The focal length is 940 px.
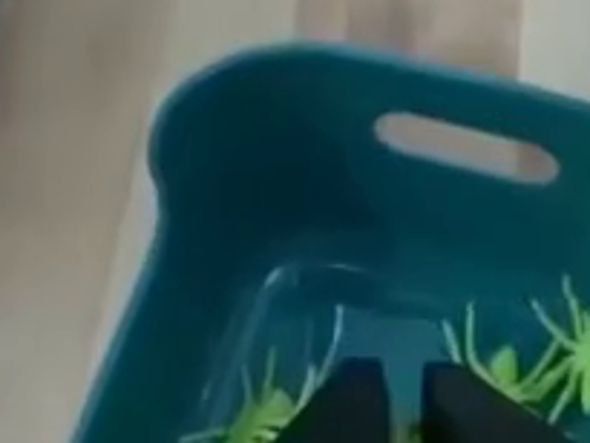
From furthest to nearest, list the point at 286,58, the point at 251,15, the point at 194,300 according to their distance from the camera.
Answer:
the point at 251,15, the point at 194,300, the point at 286,58

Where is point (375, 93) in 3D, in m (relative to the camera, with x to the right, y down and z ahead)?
(0.014, -0.022, 0.163)

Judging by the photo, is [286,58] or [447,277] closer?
[286,58]

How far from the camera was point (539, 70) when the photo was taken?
22.5 centimetres

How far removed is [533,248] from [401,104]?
0.139 feet

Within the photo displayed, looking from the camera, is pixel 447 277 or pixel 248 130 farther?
pixel 447 277

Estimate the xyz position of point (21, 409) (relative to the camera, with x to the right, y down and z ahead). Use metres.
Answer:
(-0.058, 0.040, 0.199)

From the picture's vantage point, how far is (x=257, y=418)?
7.33 inches

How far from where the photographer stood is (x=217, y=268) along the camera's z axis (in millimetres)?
188

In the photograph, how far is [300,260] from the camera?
0.200 meters

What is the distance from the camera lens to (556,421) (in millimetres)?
179

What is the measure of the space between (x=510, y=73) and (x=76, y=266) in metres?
0.112

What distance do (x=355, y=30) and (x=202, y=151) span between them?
8.0 cm

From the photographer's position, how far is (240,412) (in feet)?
0.614

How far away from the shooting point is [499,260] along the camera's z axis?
18.8 cm

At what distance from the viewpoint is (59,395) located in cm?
20.0

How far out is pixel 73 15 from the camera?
0.242m

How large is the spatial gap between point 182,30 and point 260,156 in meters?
0.073

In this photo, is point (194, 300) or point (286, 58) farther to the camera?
point (194, 300)

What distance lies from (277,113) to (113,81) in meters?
0.076

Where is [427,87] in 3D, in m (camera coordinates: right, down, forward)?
(0.023, -0.023, 0.158)

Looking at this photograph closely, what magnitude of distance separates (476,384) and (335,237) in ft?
0.336

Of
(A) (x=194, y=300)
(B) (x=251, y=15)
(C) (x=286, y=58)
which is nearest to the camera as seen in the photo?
(C) (x=286, y=58)
